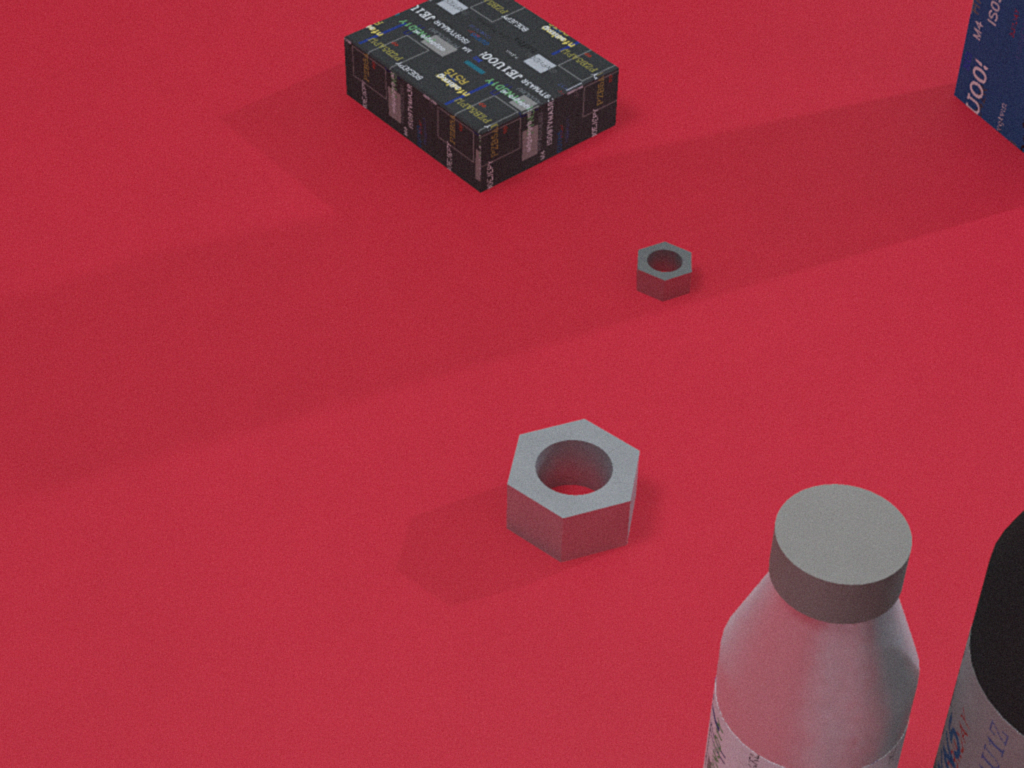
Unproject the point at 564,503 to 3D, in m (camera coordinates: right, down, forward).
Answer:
(0.016, 0.037, 0.598)

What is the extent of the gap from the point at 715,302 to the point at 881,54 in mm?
182

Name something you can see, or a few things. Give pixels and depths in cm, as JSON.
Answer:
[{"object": "bottle", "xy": [820, 642], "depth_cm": 43.1}, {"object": "nut", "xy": [565, 514], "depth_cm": 59.4}]

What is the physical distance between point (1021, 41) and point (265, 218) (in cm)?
29.6

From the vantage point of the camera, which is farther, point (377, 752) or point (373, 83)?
point (373, 83)

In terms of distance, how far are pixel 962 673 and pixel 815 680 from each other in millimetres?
35

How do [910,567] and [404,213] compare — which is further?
[404,213]

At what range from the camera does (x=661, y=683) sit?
573mm

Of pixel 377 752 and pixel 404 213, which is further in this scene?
pixel 404 213

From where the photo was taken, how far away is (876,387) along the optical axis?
2.192 ft

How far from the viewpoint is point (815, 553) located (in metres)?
0.423

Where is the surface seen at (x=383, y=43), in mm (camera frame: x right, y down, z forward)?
(-51, -134, 768)

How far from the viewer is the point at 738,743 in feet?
1.499

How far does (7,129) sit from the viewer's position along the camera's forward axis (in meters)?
0.771

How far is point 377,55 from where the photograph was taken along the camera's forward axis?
762mm

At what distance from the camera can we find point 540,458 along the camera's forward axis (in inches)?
24.23

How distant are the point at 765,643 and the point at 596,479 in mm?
191

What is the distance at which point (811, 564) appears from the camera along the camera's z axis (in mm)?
421
